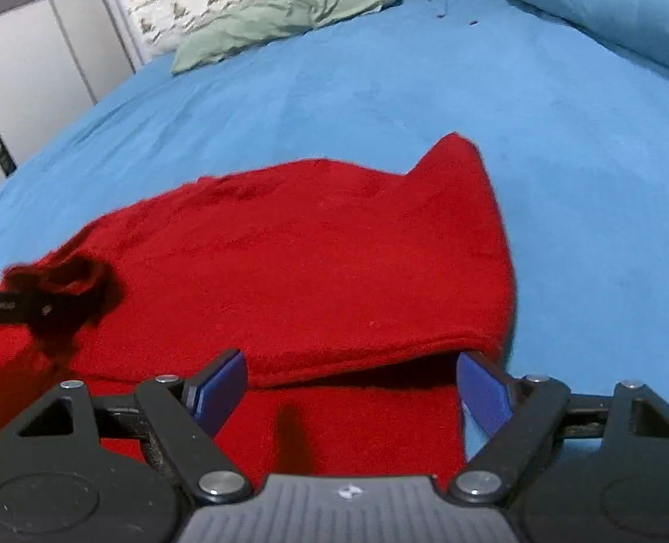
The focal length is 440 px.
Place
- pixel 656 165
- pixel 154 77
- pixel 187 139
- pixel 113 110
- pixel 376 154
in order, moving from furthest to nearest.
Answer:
pixel 154 77 → pixel 113 110 → pixel 187 139 → pixel 376 154 → pixel 656 165

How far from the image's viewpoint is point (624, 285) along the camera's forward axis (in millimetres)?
172

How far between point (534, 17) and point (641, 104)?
38.2 cm

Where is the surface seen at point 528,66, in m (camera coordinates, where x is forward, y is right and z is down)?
(0.395, 0.206, -0.219)

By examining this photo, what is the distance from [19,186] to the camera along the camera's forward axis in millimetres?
705

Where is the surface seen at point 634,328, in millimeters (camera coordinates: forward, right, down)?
(155, 129, 26)

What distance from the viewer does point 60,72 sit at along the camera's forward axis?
3.820 ft

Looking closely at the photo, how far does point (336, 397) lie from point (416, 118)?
0.959 feet

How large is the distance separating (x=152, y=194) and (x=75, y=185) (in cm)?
25.1

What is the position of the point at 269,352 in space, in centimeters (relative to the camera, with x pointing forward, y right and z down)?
(17.7, -2.7, 3.4)

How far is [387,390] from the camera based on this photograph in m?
0.16

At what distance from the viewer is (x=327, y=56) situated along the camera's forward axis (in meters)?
0.66

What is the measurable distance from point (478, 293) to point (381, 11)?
92.4cm

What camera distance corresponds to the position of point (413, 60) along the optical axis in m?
0.52

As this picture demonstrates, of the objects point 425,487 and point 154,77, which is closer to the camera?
point 425,487

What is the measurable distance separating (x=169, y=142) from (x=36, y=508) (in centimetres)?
58.5

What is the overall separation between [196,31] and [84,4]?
28.28 inches

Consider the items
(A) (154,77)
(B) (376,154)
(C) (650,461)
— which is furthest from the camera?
(A) (154,77)

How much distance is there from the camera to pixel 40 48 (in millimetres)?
1058

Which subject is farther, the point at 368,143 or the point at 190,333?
the point at 368,143

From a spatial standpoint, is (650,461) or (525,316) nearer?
(650,461)

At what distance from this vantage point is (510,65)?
409 mm

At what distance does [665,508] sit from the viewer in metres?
0.04
